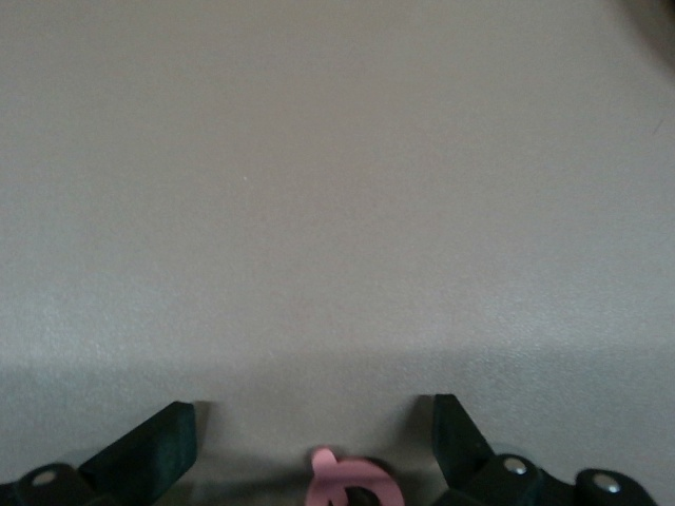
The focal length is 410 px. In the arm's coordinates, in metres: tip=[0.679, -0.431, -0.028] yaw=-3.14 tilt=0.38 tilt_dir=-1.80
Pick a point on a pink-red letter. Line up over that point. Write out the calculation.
Pink-red letter: pixel (353, 483)
Going straight down, the gripper lands at: (315, 412)
Error right in the picture ≈ 0.012 m
Error up in the picture ≈ -0.020 m
Picture right, in the arm's axes = (cos(yaw), sin(yaw)) = (cos(-3.14), sin(-3.14)) = (-1.000, -0.002)
Picture up, in the arm's axes = (-sin(yaw), cos(yaw)) = (0.002, -1.000)
Move = error right × picture right + error up × picture up = 0.012 × (-1.000, -0.002) + (-0.020) × (0.002, -1.000) = (-0.012, 0.020) m
New position = tip + move = (0.679, -0.431) + (-0.012, 0.020) = (0.667, -0.411) m
Distance to move = √((-0.012)² + 0.020²) = 0.023 m
Lined up already (within 0.02 m)? 0.023 ≥ 0.02, so no
